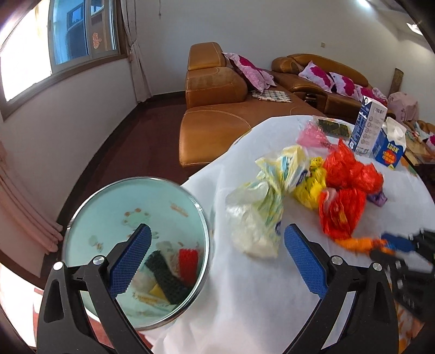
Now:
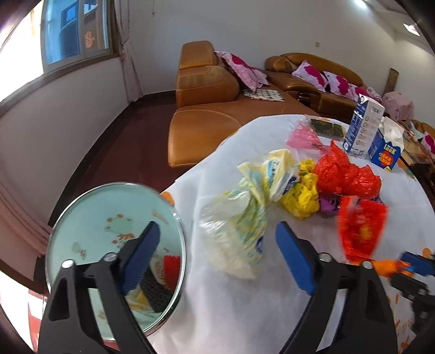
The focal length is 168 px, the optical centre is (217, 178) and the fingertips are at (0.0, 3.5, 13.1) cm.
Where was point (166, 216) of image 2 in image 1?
[186, 208]
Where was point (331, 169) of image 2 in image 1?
[338, 166]
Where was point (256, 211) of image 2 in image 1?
[274, 199]
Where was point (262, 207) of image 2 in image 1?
[279, 196]
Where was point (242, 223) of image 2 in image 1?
[263, 209]
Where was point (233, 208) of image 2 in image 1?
[254, 196]
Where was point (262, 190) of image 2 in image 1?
[278, 182]
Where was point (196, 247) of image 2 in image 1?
[220, 233]
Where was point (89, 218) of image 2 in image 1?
[107, 212]
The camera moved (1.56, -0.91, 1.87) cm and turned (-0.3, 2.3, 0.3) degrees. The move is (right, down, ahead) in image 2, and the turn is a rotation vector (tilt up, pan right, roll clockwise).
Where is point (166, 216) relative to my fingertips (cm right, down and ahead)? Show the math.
In image 1: (186, 208)
Lens distortion: too large to triangulate
Estimated depth: about 21.8 cm
Right of the camera: about -7.0 cm
Down from the camera: about 5.1 cm
From the fingertips = (right, down, depth) - fingertips = (-7.0, 5.1, 21.8) - (0.0, 3.5, 13.1) = (-7.0, 1.6, 8.7) cm
If I closed now, would that point be between the fingertips? no
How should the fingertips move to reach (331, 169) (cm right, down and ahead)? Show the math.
In image 1: (338, 166)
Lens distortion: too large to triangulate
Estimated depth: about 15.4 cm
Right of the camera: about 12.5 cm
Down from the camera: about -1.0 cm
From the fingertips = (right, down, depth) - fingertips = (12.5, -1.0, 15.4) - (0.0, 3.5, 13.1) = (12.5, -4.5, 2.3) cm
If I closed now, would that point be between the fingertips? no
